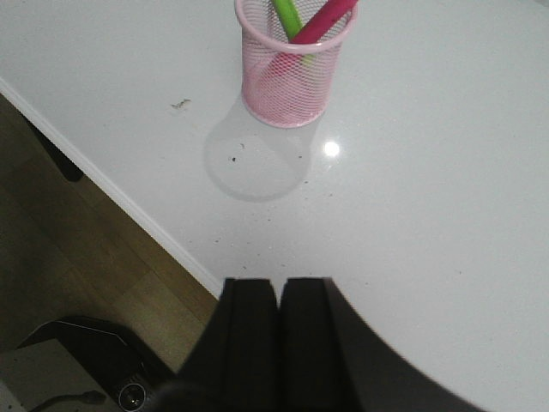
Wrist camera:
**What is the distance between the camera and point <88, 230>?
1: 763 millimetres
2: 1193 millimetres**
2

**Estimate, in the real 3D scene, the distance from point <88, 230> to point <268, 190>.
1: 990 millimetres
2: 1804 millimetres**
1

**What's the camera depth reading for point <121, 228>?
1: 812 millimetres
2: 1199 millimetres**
2

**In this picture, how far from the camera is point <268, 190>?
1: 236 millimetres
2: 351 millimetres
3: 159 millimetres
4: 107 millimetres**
2

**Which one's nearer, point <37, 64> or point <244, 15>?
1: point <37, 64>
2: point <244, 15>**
2

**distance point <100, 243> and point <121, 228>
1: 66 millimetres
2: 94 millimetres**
1

